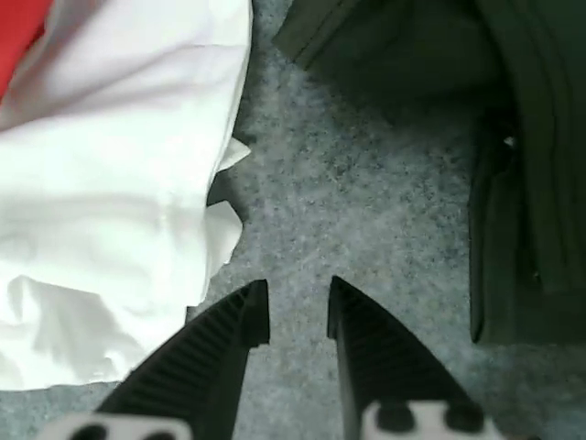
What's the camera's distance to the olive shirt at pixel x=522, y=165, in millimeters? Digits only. 179
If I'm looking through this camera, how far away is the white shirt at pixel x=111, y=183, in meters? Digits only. 0.161
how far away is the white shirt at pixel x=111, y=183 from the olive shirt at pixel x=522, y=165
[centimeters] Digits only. 17.1
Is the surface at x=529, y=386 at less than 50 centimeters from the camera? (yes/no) Yes
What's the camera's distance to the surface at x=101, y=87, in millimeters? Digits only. 188
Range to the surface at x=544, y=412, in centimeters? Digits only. 21.0
